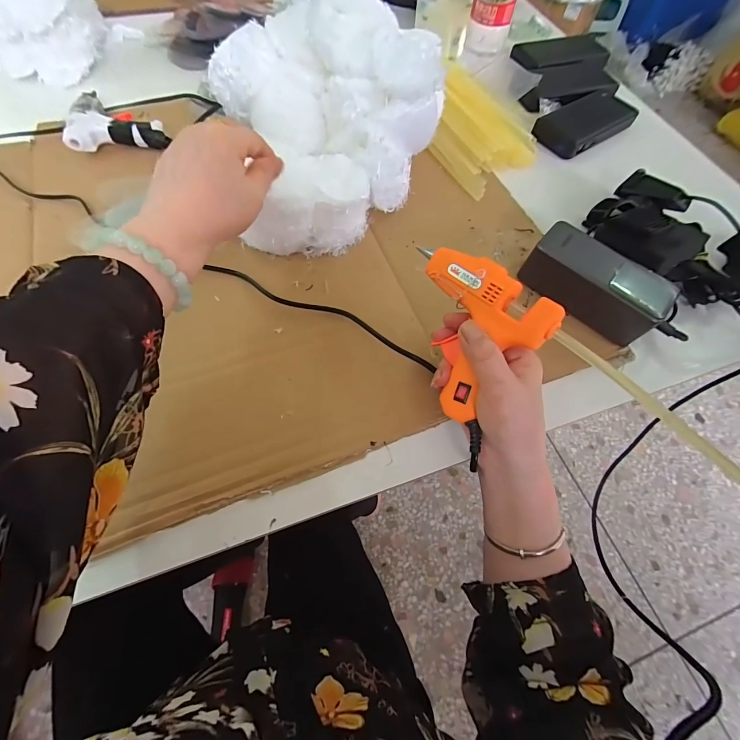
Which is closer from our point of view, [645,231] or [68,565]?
[68,565]

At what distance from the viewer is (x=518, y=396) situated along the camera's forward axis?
0.820 ft

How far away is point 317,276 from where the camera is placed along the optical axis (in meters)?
0.374

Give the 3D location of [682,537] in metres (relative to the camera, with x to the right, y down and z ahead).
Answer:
(0.923, 0.495, 1.045)

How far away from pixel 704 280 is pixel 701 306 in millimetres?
29

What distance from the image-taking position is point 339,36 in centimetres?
36.7

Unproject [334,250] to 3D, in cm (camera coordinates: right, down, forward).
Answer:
(-3.8, -13.0, 38.6)

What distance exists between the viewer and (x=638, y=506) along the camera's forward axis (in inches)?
42.39

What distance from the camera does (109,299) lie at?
19.3 centimetres

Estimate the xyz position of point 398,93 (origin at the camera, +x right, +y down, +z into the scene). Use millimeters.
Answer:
(30, -291, 371)

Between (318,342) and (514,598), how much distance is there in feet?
0.877

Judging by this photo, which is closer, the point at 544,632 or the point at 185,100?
the point at 544,632

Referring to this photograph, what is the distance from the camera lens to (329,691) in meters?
0.272

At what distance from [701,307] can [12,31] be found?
3.150 ft

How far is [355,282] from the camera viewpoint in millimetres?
373

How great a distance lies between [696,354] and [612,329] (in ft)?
0.402

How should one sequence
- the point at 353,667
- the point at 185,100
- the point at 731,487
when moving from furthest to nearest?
the point at 731,487 → the point at 185,100 → the point at 353,667

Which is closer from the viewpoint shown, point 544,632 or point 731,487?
point 544,632

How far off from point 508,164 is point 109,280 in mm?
486

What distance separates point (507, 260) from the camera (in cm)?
40.2

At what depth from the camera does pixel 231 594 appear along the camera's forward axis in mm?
898

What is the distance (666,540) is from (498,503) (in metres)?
1.133

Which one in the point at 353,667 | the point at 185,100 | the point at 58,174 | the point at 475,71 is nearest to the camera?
the point at 353,667
